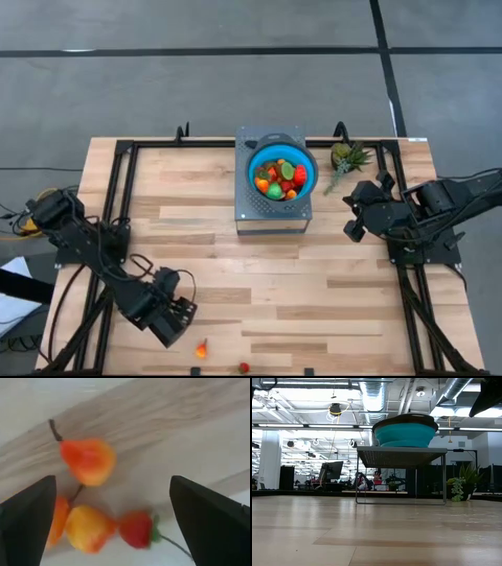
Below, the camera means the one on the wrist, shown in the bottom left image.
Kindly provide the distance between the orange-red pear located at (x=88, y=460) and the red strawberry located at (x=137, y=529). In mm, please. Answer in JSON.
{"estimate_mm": 59}
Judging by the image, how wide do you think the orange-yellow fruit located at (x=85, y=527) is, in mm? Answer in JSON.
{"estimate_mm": 30}
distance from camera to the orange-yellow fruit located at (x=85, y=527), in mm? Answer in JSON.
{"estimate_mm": 143}
